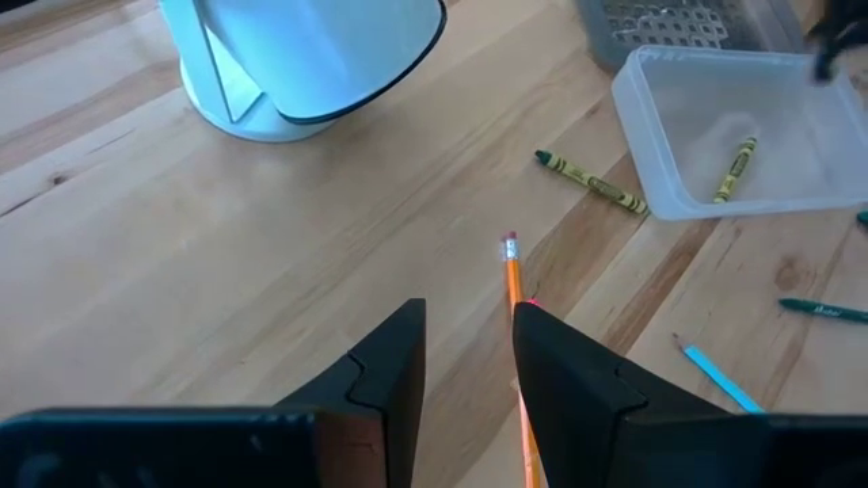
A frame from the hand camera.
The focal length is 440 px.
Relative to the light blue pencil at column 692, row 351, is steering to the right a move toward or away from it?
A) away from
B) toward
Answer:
B
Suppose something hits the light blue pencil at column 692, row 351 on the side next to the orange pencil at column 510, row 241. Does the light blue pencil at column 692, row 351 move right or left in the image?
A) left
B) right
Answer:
B
